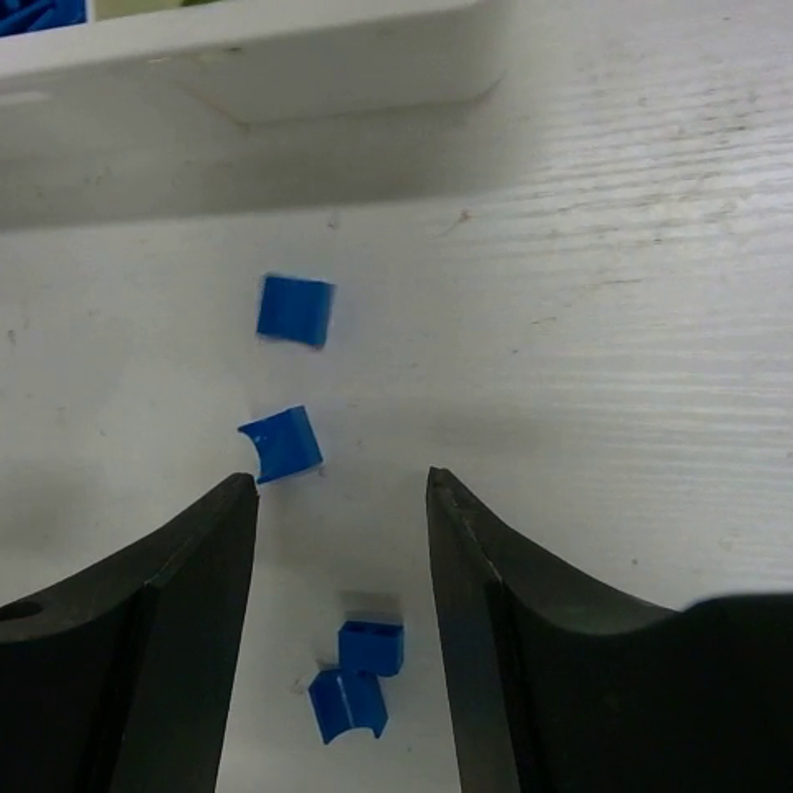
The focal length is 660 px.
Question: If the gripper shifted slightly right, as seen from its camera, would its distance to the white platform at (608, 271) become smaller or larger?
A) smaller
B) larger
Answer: A)

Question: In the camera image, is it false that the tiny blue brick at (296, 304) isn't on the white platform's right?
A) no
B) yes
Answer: A)

